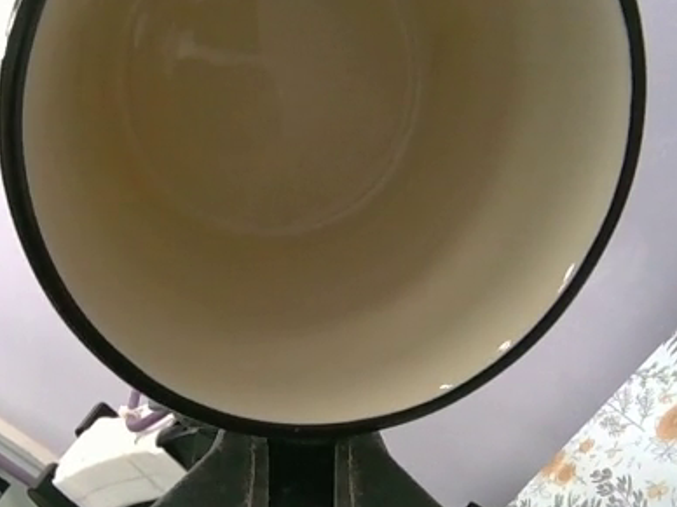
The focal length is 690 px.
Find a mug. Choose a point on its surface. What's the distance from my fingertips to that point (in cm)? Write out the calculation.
Where the fingertips would meet: at (308, 409), depth ≈ 14.9 cm
Mug: at (320, 135), depth ≈ 14.3 cm
Ahead = object depth - fingertip depth = 14.3 - 14.9 = -0.6 cm
Right of the fingertips ≈ 0.3 cm
Down from the fingertips ≈ -5.8 cm
Distance = √(ahead² + right² + down²) = √((-0.6)² + 0.3² + (-5.8)²) = 5.8 cm
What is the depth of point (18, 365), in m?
0.840
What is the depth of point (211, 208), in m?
0.142
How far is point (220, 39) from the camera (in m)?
0.131
